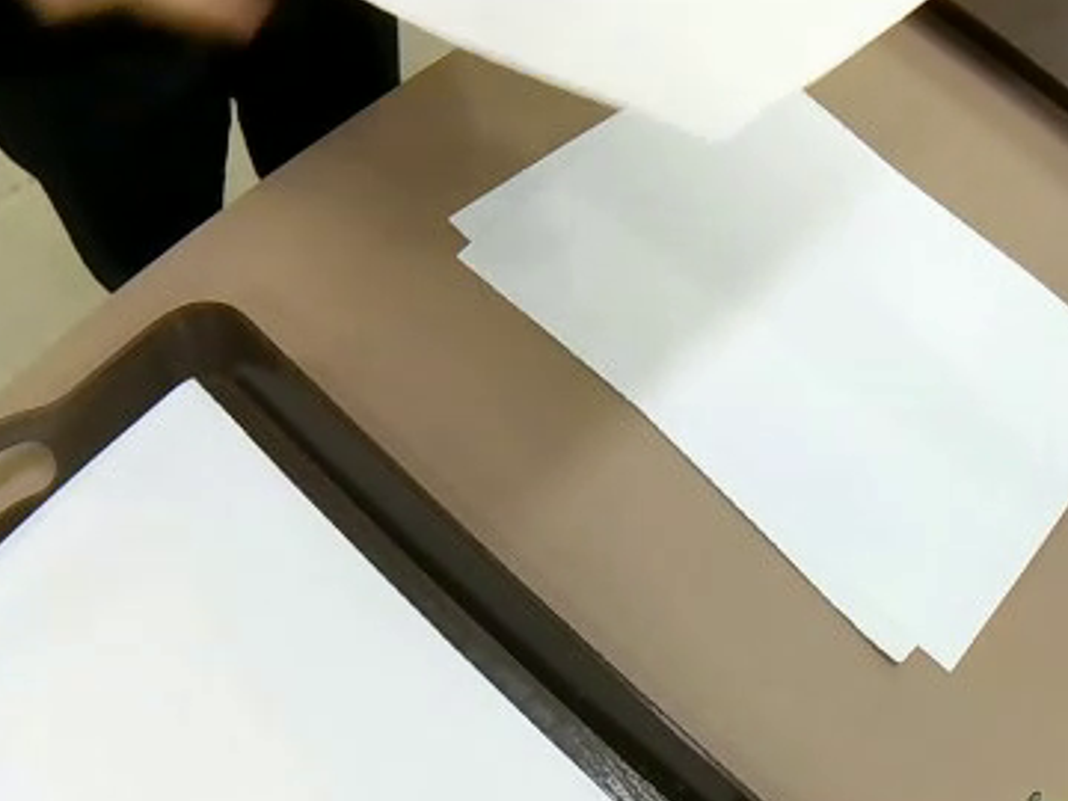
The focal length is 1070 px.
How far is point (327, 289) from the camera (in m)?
0.468
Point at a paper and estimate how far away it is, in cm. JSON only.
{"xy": [161, 716], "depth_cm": 39.1}
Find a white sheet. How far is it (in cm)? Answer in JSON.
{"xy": [873, 381], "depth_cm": 50.3}
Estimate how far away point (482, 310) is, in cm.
47.9
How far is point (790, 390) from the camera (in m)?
0.493
